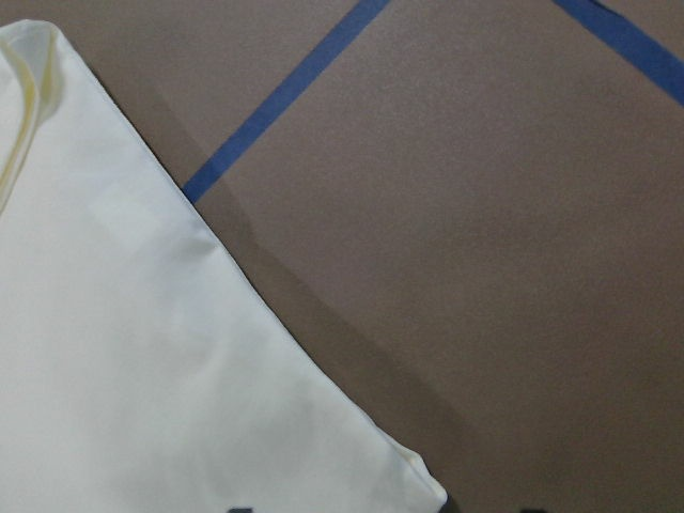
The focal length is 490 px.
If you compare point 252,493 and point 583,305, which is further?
point 252,493

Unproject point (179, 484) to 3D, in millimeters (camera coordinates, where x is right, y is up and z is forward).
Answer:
(-63, -88, 190)

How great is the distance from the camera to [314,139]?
0.195 meters

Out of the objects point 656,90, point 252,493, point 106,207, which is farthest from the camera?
point 106,207

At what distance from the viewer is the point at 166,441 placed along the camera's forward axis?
193mm

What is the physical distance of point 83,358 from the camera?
0.678 feet

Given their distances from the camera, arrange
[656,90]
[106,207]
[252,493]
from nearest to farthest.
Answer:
[656,90] → [252,493] → [106,207]

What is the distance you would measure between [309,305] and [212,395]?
52 millimetres

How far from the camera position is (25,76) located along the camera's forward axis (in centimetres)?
22.4

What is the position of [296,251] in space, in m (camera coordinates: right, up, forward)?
(-0.018, 0.001, 0.192)

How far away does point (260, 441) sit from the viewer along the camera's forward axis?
0.183 m

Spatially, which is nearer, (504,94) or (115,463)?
(504,94)

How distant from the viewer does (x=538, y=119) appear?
0.549 ft

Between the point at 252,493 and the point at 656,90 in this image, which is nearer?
the point at 656,90

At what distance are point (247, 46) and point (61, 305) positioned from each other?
136 mm

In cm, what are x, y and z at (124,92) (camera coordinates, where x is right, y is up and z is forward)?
(-10.3, 7.6, 23.2)

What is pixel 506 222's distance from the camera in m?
0.167

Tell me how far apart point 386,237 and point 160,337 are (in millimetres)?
97

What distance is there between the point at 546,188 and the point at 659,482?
9.5cm

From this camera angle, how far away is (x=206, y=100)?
0.705 ft

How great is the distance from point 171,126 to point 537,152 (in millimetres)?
153

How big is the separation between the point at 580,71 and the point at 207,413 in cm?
18.1

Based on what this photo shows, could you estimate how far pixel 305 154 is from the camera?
0.641 feet
